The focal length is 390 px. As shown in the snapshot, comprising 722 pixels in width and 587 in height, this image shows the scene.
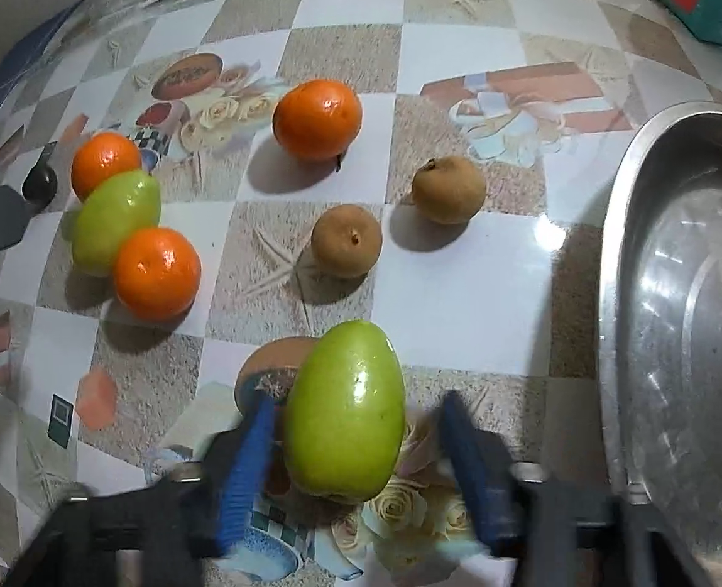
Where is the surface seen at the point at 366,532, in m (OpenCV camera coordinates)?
(0.002, 0.084, 0.118)

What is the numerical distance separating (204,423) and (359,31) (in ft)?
0.700

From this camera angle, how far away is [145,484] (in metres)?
0.131

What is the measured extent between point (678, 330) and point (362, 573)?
15.6 cm

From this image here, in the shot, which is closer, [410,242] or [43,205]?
[410,242]

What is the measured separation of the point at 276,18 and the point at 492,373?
23.7cm

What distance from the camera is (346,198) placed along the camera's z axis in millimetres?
154

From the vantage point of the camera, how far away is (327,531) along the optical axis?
0.392 ft

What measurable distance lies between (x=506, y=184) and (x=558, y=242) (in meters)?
0.032

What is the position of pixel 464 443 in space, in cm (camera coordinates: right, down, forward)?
(2.6, 3.7, 8.8)

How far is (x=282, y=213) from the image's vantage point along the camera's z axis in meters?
0.156

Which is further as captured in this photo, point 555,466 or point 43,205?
point 43,205

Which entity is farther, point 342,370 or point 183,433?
point 183,433

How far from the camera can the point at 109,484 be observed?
0.133 meters

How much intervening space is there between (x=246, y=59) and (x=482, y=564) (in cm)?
27.2

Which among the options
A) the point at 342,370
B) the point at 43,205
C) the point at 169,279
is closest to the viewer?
the point at 342,370

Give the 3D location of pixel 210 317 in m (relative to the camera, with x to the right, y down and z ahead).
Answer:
(-0.061, 0.010, 0.149)

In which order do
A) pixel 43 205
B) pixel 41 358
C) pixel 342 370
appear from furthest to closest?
pixel 43 205 > pixel 41 358 > pixel 342 370

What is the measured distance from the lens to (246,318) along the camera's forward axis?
146 mm

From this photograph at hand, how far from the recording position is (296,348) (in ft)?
0.458

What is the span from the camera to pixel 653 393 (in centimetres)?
11.3

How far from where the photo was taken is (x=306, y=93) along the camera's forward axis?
5.30 inches

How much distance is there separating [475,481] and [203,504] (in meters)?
0.058
